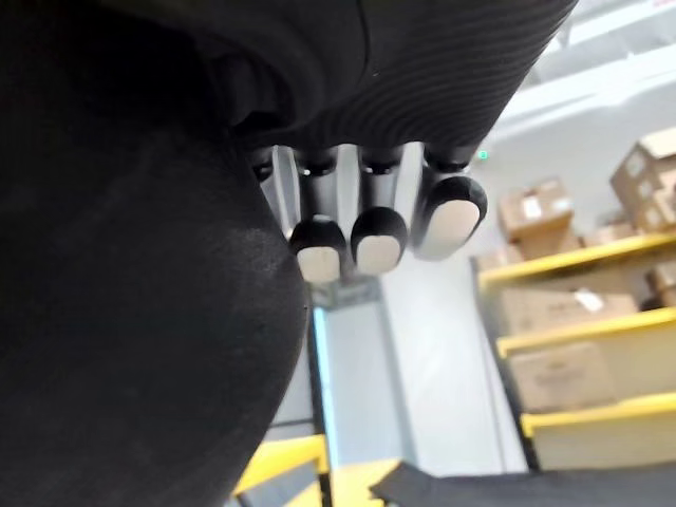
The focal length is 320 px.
Q1. What's the distance from my viewpoint to the surface at (19, 464)?
A) 4.0 cm B) 6.8 cm
A1. A) 4.0 cm

Q2. Give an estimate of the distance between the surface at (30, 416) and the surface at (31, 450).
A2. 0.5 cm

Q3. The surface at (31, 450) nearer to the lens than the surface at (364, 145)?
A) No B) Yes
A3. B) Yes

Q4. Distance between the surface at (261, 143) and the surface at (518, 74) please
A) 1.5 cm B) 12.4 cm C) 6.1 cm D) 3.0 cm
A4. C) 6.1 cm

Q5. Compute the depth of the surface at (288, 123) in camera coordinates.
A) 22.9 cm B) 10.2 cm C) 15.3 cm D) 6.9 cm
A5. D) 6.9 cm

Q6. How far apart are the surface at (364, 145) and the surface at (288, 123) in real space, point to point?
A) 5.5 cm B) 2.6 cm
A6. B) 2.6 cm

Q7. How far does the surface at (30, 416) lie from the point of view of this shot?
A) 4.0 cm B) 18.7 cm C) 6.7 cm D) 11.2 cm
A7. A) 4.0 cm

